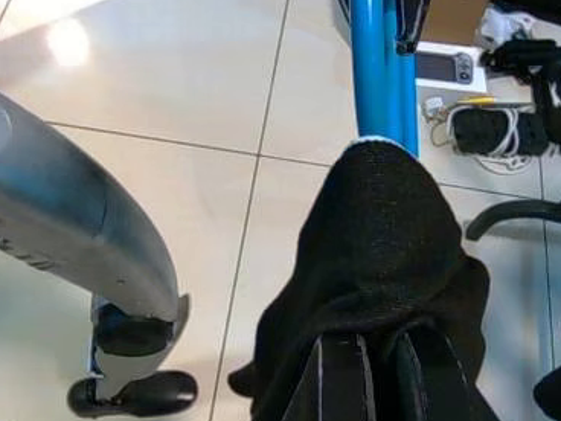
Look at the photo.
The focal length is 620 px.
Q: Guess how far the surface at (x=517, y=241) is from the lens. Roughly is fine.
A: about 109 centimeters
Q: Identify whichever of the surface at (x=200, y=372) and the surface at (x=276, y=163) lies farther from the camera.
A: the surface at (x=276, y=163)
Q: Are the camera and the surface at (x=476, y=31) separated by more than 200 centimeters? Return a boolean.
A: false
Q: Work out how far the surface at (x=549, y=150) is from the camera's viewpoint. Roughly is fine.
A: about 119 centimeters
